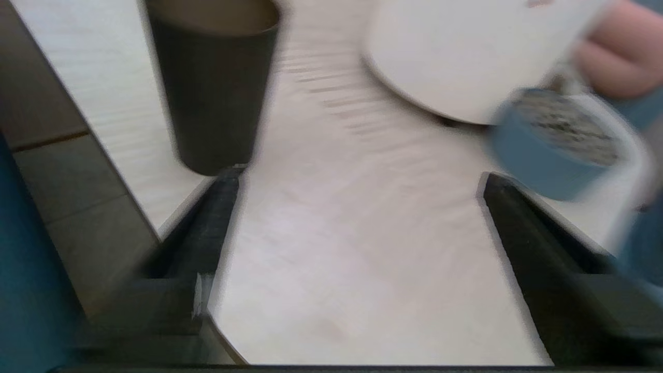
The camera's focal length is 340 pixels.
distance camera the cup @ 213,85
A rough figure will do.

21 cm

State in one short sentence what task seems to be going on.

The gripper, with its jaws open, seems to be working with containers on a light-coloured tabletop, perhaps to pick one up.

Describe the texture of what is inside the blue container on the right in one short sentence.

It looks rough and grainy, with a speckled grey colour.

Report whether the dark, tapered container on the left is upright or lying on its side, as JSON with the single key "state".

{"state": "upright"}

